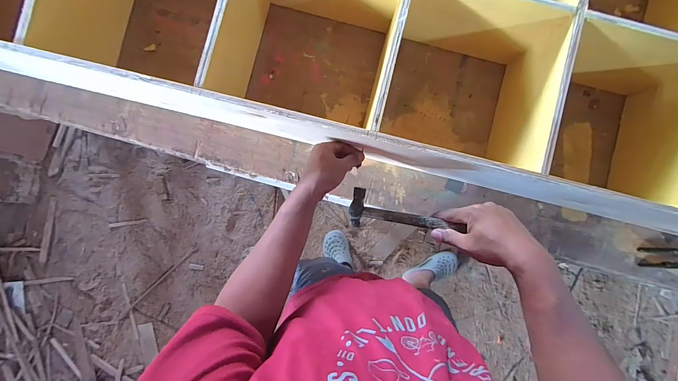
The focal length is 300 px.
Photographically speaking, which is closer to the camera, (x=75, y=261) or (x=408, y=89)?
(x=408, y=89)

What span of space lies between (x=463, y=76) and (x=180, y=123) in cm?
66.4

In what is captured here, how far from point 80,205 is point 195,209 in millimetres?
560

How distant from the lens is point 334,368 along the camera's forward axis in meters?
0.27

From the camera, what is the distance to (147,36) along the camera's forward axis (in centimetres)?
67.8

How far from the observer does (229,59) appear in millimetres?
563

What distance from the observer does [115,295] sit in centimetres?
147.2

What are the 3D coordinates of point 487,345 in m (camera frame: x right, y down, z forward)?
(0.753, 0.785, 1.530)

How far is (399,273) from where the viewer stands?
1515mm

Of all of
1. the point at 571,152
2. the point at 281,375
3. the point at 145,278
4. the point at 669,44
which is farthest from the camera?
the point at 145,278

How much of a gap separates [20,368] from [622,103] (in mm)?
2659

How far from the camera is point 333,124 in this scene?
48.6 centimetres

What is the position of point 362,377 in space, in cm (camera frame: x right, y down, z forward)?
(2.1, 16.8, 27.1)

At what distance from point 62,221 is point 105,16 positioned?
4.316 feet

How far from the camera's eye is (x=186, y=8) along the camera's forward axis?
2.321 ft

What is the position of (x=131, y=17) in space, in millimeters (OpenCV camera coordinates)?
(-467, -388, 678)

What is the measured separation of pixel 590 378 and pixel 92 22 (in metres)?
1.00

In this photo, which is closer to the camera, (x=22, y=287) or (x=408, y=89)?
(x=408, y=89)

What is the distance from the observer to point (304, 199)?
0.49m

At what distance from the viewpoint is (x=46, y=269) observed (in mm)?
1468

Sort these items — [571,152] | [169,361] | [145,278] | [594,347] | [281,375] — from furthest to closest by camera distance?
[145,278]
[571,152]
[594,347]
[169,361]
[281,375]

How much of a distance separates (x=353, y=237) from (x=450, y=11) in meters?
1.08

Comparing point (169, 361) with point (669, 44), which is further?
point (669, 44)
